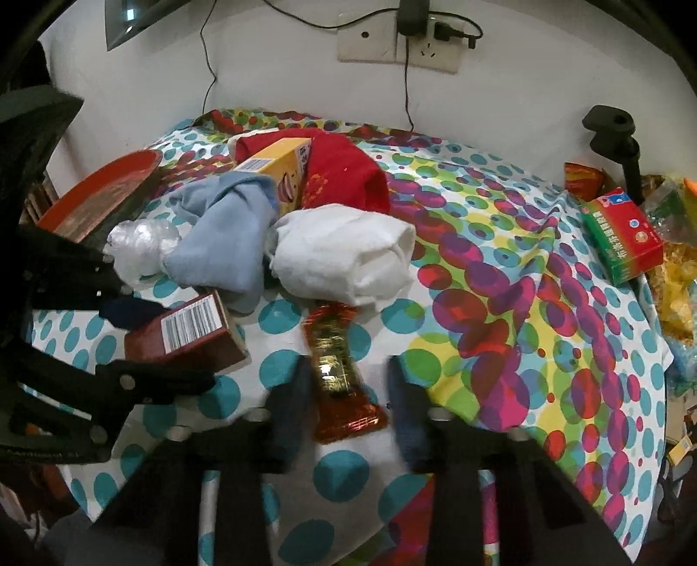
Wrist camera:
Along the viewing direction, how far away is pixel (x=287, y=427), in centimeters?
7.4 cm.
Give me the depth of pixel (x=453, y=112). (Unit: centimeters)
28.8 cm.
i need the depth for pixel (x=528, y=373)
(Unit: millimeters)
123 mm.
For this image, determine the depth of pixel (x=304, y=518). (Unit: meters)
0.083 m.
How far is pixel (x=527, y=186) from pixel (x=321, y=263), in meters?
0.307 m.
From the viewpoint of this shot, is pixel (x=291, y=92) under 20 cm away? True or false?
False.
